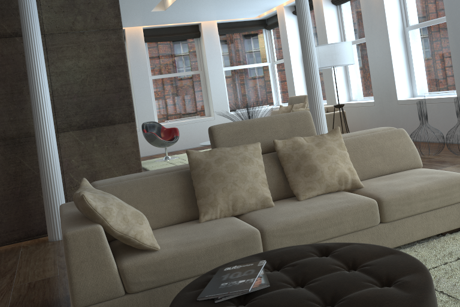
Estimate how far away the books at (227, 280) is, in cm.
219.9
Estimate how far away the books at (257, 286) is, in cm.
219.5
